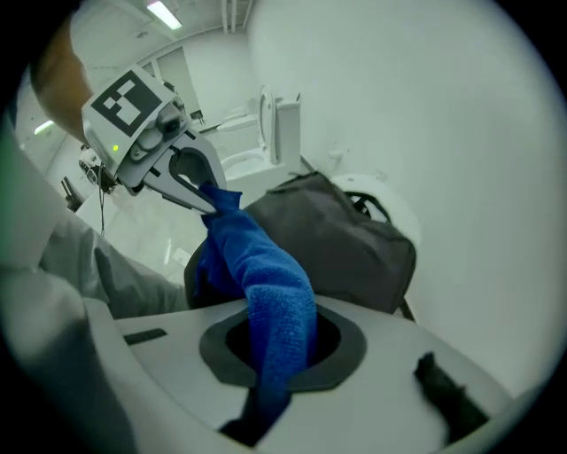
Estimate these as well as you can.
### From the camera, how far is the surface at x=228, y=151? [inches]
That's 59.5 in.

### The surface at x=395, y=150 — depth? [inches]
I'd estimate 17.8 in.

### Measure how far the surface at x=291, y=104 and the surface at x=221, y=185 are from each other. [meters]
Around 0.670 m.

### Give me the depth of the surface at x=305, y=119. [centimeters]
Approximately 108.7 cm.

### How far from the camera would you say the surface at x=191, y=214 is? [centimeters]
Close to 115.4 cm.

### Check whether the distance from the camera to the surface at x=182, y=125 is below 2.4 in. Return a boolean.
false

